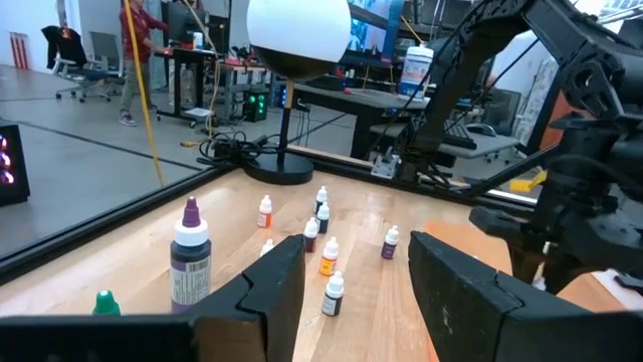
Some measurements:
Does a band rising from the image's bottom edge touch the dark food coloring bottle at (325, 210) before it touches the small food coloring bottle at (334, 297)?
no
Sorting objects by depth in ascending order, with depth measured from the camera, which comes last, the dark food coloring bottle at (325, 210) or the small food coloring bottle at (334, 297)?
the dark food coloring bottle
